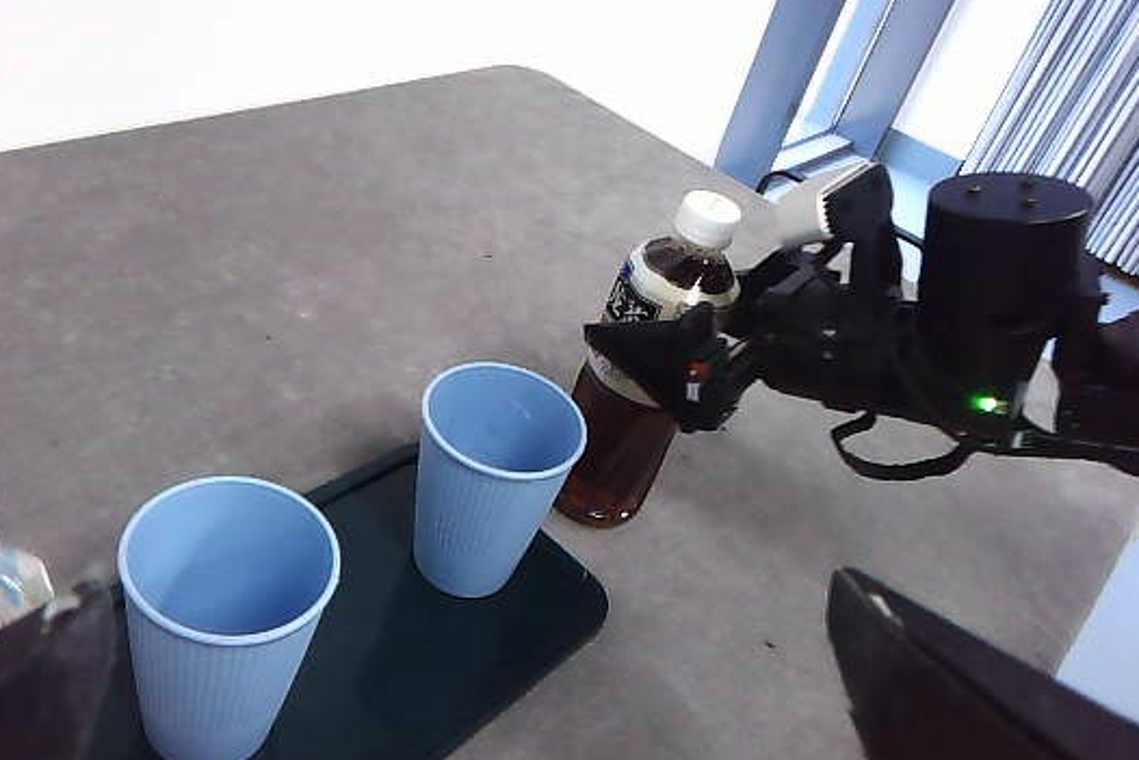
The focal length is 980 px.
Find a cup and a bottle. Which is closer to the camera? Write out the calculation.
Cup: at (228, 561), depth: about 42.7 cm
Bottle: at (670, 273), depth: about 50.0 cm
Compare the depths: 42.7 < 50.0
Closer: cup
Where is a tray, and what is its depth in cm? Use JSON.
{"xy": [410, 667], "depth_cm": 49.2}
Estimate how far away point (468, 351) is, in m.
0.721
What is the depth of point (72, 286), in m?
0.671
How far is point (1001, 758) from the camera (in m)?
0.087
